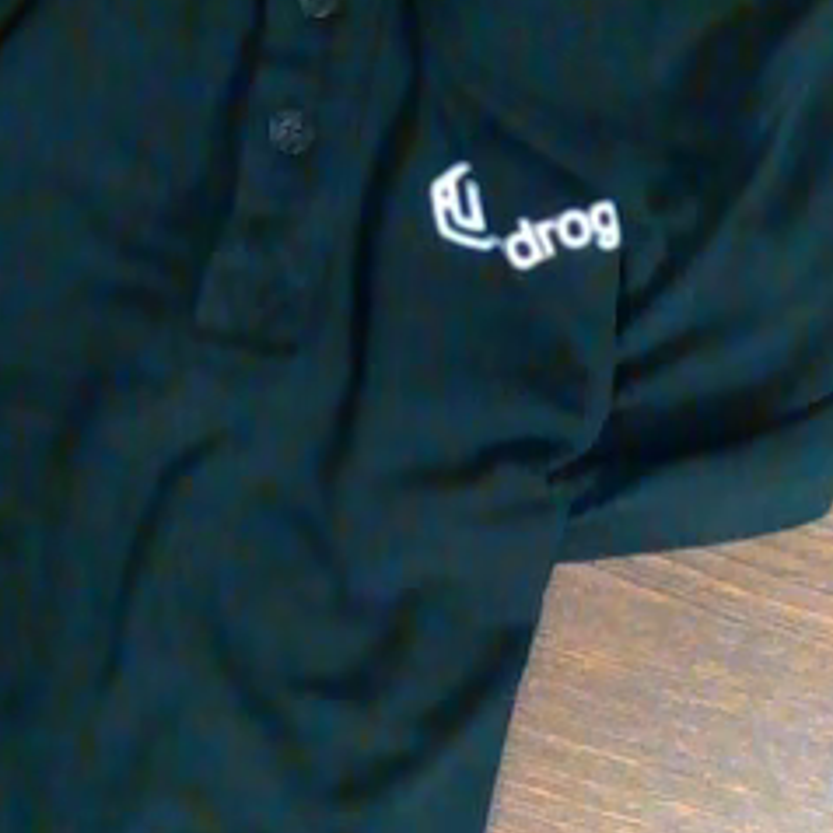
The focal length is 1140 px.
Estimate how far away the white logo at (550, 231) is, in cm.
29.0
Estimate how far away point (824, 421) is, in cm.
29.4
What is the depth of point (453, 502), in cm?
28.8
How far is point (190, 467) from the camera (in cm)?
29.1
